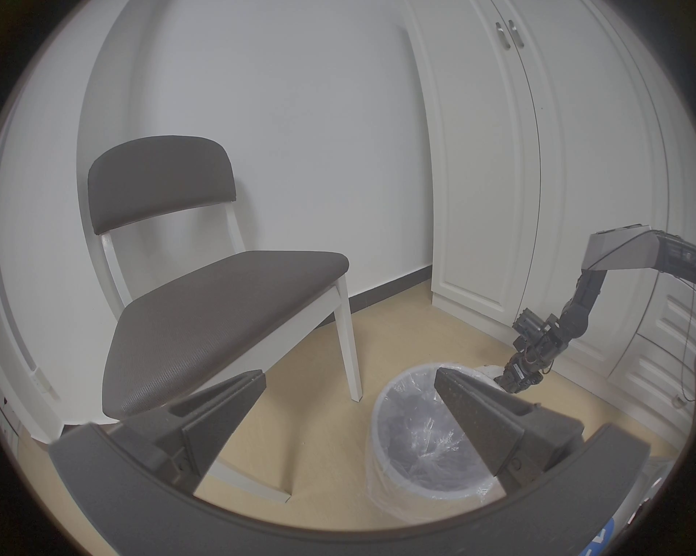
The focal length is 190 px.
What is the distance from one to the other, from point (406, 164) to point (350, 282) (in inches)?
25.63

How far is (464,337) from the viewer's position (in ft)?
2.157

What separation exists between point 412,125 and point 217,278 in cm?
106.5

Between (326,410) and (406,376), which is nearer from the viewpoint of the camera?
(406,376)

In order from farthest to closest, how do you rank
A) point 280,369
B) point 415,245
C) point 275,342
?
point 415,245
point 280,369
point 275,342

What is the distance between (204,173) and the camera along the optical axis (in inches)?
14.80

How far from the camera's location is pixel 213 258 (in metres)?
0.560

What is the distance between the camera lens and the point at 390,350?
67.1 cm

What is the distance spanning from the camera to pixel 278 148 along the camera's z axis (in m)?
0.553

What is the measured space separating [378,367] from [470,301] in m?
0.439

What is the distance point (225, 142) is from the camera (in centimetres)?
46.4

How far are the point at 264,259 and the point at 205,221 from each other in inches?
13.92

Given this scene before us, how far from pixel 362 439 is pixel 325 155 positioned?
925 mm

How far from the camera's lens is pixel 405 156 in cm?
80.2

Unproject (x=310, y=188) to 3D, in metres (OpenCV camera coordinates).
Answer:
(-0.141, -0.335, 0.655)

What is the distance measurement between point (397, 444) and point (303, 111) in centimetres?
98.1

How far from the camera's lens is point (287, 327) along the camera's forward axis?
242 mm

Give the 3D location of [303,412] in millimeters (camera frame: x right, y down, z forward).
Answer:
(-129, 394, 471)

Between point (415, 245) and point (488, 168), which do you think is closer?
point (488, 168)

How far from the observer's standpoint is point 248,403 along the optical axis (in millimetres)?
73

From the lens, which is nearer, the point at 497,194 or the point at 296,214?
the point at 497,194

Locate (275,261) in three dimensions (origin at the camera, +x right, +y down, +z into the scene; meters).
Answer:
(-0.142, -0.033, 0.351)

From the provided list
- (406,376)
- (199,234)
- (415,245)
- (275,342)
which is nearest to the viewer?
(275,342)
